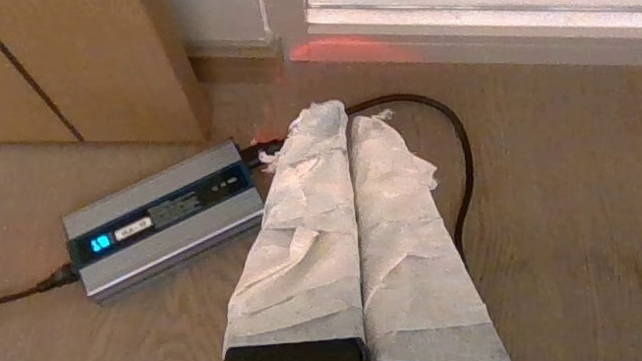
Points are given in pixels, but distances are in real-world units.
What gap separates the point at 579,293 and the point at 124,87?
0.540m

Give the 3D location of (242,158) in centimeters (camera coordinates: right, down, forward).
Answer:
(-9.3, -2.6, 73.8)

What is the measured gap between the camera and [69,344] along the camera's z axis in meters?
0.712

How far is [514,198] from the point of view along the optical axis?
76.5cm

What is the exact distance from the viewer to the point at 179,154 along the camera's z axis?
0.795 metres

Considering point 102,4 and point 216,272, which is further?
point 216,272

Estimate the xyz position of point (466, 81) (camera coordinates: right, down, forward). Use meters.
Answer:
(0.183, -0.128, 0.827)

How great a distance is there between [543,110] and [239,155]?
380 mm

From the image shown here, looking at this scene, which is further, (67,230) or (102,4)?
(67,230)

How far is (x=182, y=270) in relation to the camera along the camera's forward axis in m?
0.739

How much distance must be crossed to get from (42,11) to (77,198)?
0.300m

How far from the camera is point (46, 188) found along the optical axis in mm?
790

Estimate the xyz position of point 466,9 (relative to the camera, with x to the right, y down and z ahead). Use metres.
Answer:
(0.175, -0.209, 0.785)

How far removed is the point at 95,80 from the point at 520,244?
501 mm

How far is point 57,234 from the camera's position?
76.5cm

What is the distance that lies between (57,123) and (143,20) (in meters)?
0.250

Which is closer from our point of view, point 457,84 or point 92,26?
point 92,26

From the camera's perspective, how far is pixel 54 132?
75.9 cm

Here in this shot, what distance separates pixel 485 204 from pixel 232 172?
29.6 cm

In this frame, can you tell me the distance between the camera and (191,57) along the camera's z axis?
79.5 cm

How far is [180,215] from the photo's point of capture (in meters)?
0.712
